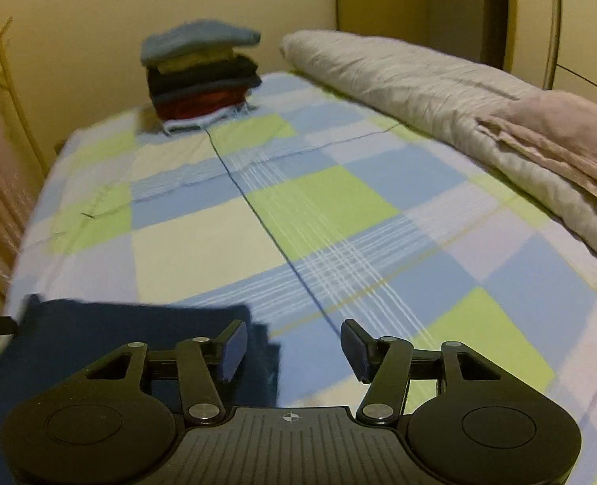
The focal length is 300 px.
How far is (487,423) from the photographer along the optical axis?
4.6 centimetres

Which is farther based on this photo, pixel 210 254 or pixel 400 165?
pixel 400 165

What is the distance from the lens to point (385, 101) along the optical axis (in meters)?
0.499

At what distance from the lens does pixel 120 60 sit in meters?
0.892

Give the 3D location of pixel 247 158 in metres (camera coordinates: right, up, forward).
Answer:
(-0.074, 0.123, 0.419)

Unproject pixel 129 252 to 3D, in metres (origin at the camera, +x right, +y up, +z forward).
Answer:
(-0.185, -0.009, 0.289)

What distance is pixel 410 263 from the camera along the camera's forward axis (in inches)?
10.72

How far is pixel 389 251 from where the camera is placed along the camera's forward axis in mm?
284

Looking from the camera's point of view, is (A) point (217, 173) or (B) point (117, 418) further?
(A) point (217, 173)

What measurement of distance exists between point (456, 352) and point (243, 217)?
0.274 meters

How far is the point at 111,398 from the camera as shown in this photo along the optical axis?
0.174 ft

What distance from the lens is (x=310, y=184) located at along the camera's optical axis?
36.5cm

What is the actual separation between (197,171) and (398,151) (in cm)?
29.3

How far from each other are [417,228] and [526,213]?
0.578 ft

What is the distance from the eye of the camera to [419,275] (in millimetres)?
262

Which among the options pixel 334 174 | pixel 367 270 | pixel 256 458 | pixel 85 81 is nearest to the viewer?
pixel 256 458

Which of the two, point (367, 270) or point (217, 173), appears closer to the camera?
point (367, 270)

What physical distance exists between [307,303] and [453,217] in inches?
7.95

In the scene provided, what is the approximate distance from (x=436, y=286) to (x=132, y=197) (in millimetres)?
383

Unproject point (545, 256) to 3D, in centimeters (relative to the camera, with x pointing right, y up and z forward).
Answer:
(29.0, -1.2, 26.0)

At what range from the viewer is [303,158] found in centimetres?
40.9

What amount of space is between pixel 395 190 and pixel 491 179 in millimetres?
162

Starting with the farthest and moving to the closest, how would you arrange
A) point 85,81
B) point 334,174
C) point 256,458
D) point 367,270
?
point 85,81, point 334,174, point 367,270, point 256,458
